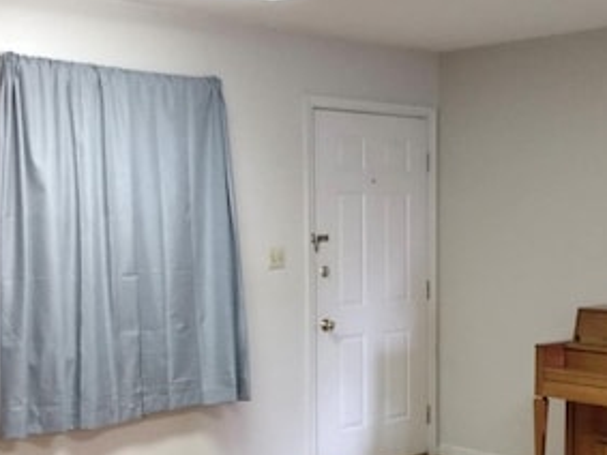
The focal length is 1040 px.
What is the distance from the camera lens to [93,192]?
4.33 m

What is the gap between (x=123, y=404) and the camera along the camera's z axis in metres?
4.44

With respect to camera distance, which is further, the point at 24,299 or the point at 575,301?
the point at 575,301

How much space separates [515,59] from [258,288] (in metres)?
1.81

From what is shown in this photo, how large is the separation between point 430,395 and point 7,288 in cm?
265

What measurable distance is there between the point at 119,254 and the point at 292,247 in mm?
1040

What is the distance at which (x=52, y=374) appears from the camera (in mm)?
4218

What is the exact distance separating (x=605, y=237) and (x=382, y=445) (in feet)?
5.49

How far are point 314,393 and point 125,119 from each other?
68.4 inches

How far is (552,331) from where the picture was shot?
17.3ft

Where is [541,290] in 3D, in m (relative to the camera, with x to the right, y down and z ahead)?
(1.24, 0.33, 5.32)

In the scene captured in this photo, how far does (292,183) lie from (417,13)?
1.06 m

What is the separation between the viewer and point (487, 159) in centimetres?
558

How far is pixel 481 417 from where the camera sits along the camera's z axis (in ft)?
18.5

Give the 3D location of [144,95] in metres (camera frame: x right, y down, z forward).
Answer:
(-0.67, -0.56, 4.53)

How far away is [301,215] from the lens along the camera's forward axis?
5205 millimetres

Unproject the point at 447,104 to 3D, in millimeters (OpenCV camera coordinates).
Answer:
(800, -681, 5797)

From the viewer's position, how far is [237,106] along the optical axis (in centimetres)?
494

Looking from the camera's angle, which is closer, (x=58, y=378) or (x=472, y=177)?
(x=58, y=378)

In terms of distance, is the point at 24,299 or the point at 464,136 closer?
the point at 24,299

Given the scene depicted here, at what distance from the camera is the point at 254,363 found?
502cm
